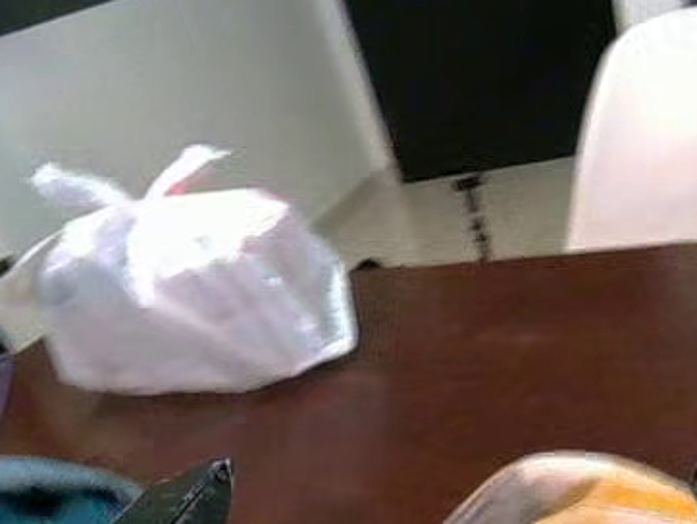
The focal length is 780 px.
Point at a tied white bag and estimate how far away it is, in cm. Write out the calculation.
Location: (166, 291)
Opposite edges: (25, 293), (334, 253)
Span in pixels = sqrt((334 - 25)^2 + (293 - 253)^2) = 312 px
Actual span: about 22.3 cm
Distance from the camera = focal length * actual span / span in pixels = 780 * 22.3 / 312 = 55.8 cm
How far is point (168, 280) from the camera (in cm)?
51.1
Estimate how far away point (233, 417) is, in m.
0.524
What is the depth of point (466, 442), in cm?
40.7
